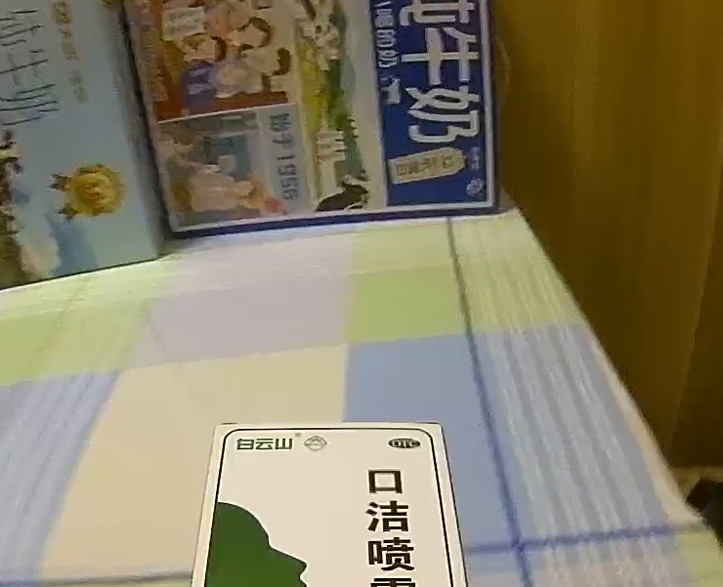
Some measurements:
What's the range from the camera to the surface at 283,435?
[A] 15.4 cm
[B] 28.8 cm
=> [A] 15.4 cm
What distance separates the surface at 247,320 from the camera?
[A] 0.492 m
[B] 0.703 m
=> [A] 0.492 m
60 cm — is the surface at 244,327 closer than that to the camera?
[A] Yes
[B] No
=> [A] Yes
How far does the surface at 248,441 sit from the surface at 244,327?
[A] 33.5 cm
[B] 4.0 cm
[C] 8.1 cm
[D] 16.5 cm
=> [A] 33.5 cm
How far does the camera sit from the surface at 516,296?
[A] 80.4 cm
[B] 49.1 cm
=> [B] 49.1 cm
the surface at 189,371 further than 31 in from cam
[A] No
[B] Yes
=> [A] No
